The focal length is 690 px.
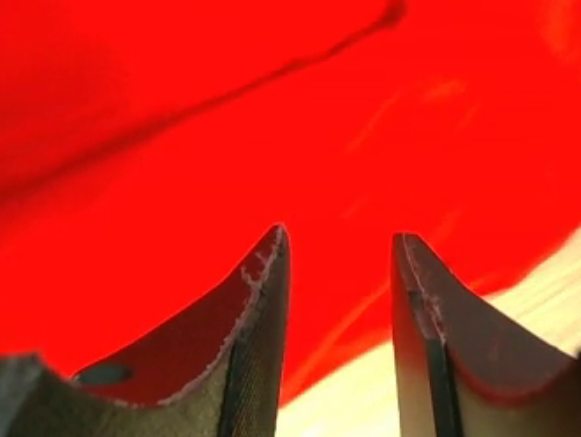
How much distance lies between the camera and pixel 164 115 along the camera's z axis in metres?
0.187

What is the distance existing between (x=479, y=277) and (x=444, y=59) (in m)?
0.091

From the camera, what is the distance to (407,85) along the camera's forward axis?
0.222 m

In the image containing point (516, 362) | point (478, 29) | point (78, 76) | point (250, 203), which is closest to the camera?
point (516, 362)

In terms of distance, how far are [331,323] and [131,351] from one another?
15.5 cm

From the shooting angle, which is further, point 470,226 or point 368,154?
point 470,226

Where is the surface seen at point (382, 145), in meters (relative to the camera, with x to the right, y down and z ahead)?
(0.030, -0.024, 0.224)

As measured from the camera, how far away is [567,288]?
0.318m

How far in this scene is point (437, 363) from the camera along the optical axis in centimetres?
8.1

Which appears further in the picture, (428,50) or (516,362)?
(428,50)

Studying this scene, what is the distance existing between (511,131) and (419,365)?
0.180 m

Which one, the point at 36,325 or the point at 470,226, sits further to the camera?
the point at 470,226

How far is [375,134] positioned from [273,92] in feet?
0.134

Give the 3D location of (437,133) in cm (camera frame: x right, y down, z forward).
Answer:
(5.1, -2.9, 23.4)

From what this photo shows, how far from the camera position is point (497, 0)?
23.0 centimetres

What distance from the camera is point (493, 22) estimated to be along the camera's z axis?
9.14 inches

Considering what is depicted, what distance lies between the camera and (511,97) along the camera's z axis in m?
0.247

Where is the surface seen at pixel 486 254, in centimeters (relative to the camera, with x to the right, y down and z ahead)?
(7.7, 1.4, 26.5)

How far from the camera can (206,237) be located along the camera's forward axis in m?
0.202

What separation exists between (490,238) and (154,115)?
0.142m

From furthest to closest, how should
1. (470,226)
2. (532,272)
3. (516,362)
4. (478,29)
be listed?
(532,272)
(470,226)
(478,29)
(516,362)

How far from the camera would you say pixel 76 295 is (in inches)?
7.41

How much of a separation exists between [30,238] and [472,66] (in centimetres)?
15.0
